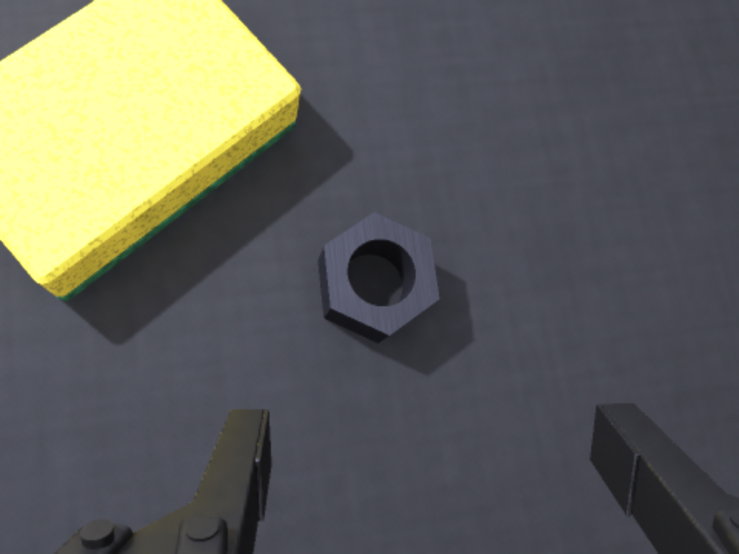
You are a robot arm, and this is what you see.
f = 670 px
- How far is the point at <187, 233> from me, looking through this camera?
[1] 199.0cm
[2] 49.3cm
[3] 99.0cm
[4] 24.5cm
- [4] 24.5cm
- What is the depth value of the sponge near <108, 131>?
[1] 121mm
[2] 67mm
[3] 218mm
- [3] 218mm
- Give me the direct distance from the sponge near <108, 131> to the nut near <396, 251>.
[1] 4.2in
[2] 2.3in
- [1] 4.2in
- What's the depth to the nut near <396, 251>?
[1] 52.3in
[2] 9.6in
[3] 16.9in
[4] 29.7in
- [2] 9.6in
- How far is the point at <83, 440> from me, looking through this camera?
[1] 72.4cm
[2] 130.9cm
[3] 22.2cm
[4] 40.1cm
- [3] 22.2cm
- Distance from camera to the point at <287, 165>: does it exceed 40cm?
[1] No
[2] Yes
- [1] No
